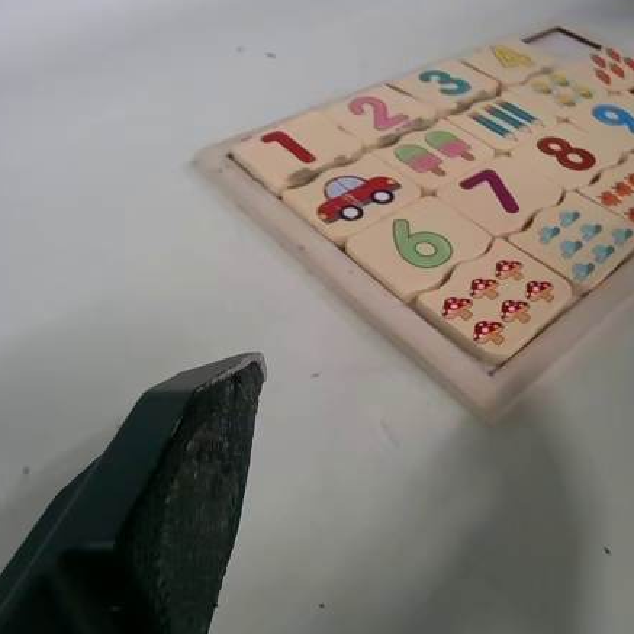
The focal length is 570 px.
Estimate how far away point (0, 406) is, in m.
0.121
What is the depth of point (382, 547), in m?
0.110
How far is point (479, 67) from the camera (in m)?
0.237
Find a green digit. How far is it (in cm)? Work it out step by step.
Pixel: (405, 243)
Endpoints: (394, 235), (447, 259)
Apparent span = sqrt((447 - 394)^2 + (259 - 235)^2) = 58 px
Physical span ≈ 1.7 cm
Distance from the camera = focal length * physical span / apparent span = 570 * 1.7 / 58 = 16.7 cm
